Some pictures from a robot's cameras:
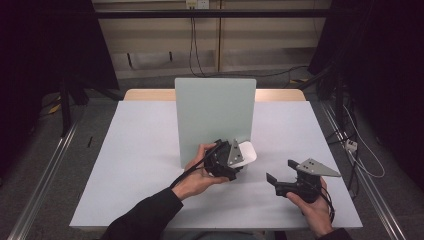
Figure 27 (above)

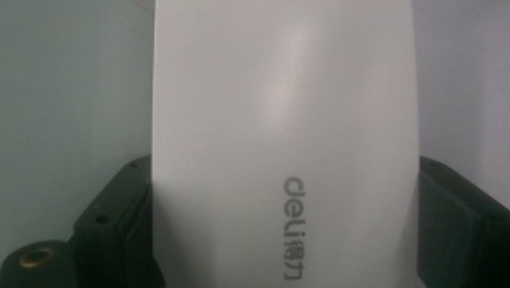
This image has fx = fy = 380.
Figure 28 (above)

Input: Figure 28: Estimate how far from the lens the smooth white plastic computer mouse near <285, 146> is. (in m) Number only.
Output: 0.080
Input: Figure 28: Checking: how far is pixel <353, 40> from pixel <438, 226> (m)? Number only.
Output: 0.044
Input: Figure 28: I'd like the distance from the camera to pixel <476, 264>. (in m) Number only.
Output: 0.067
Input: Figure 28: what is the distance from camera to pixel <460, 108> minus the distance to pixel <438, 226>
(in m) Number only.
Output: 0.095
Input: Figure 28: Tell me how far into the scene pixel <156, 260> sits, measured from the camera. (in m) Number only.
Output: 0.082
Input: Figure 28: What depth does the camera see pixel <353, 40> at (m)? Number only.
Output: 0.086
